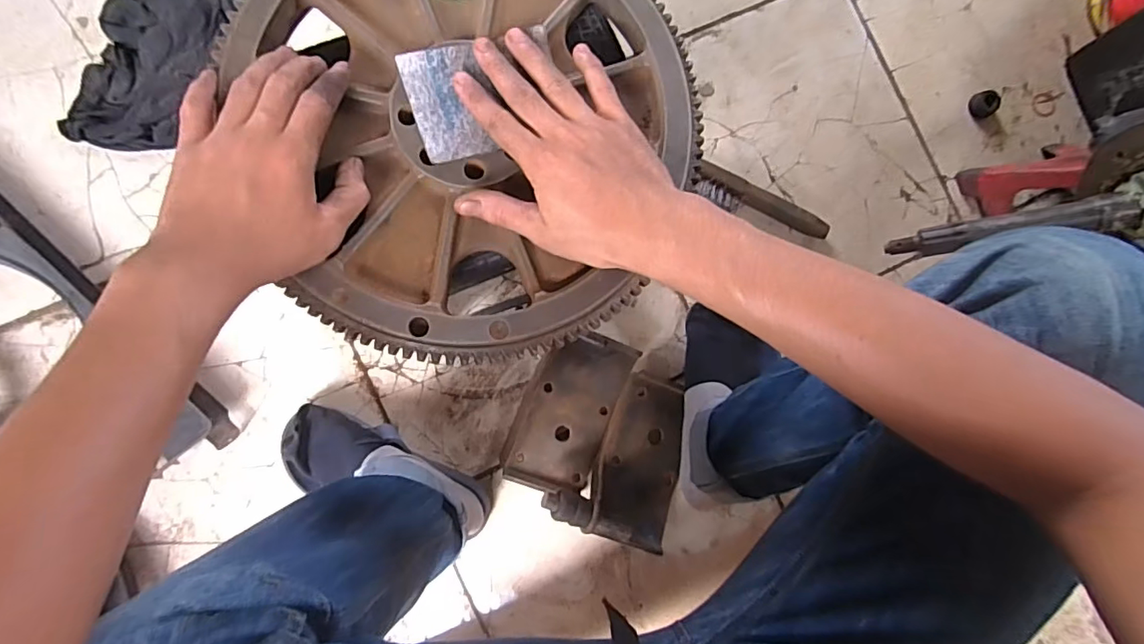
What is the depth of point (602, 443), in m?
0.630
